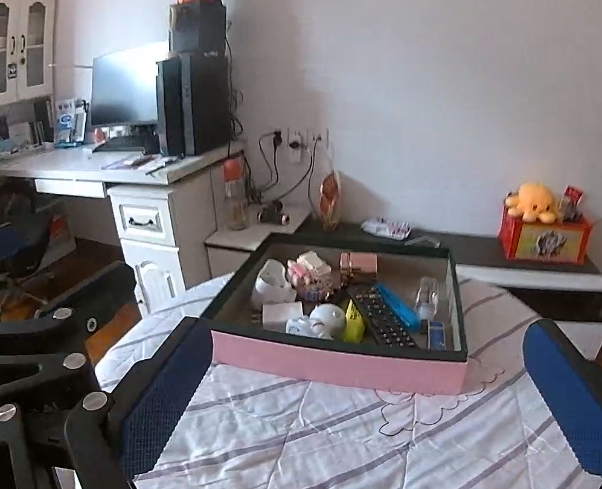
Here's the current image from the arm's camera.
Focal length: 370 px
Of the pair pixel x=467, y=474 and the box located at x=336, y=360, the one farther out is the box located at x=336, y=360.
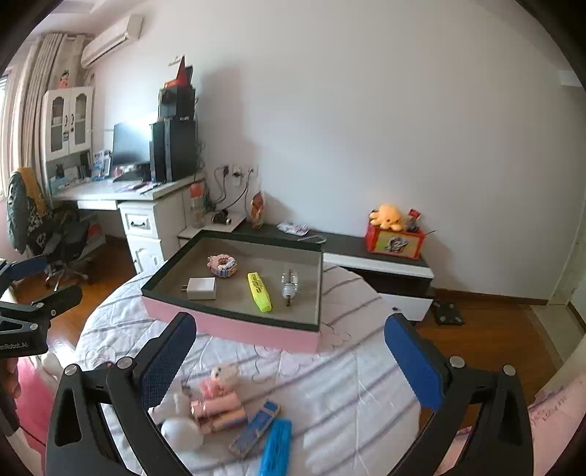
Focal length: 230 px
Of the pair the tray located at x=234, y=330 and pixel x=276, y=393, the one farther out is the tray located at x=234, y=330.
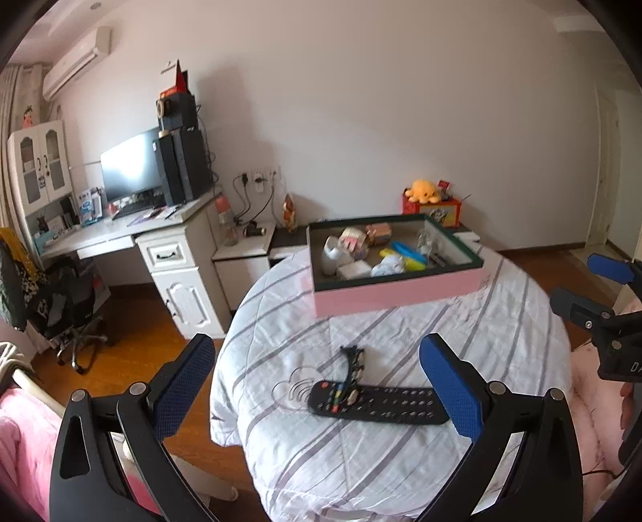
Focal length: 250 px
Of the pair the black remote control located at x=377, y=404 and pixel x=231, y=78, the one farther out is pixel x=231, y=78.
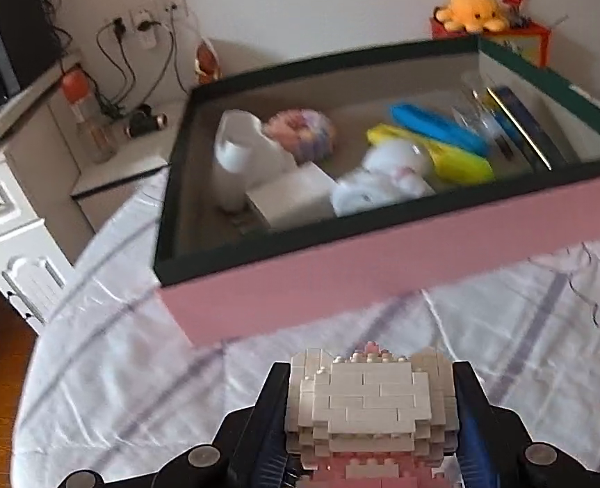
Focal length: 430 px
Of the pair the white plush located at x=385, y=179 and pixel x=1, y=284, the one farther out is pixel x=1, y=284.
